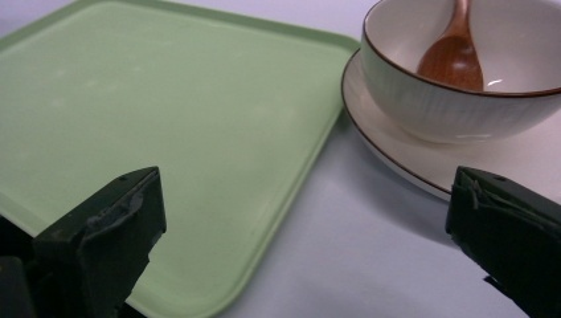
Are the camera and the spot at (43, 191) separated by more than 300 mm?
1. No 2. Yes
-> 1
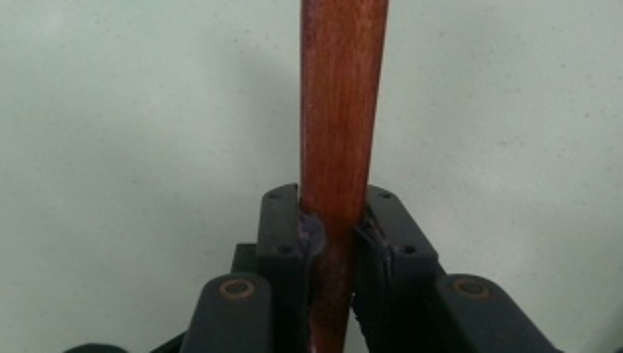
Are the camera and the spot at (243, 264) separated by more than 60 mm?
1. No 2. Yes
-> 2
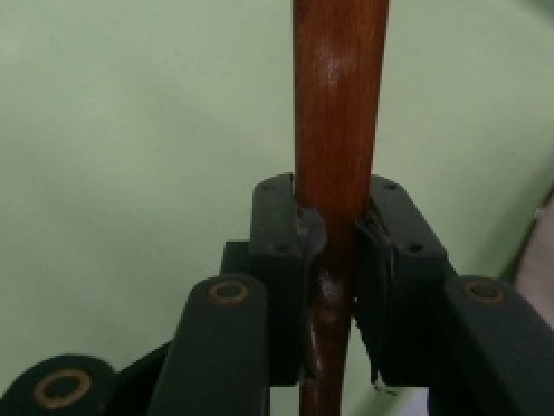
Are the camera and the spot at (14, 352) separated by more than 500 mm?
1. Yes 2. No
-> 2
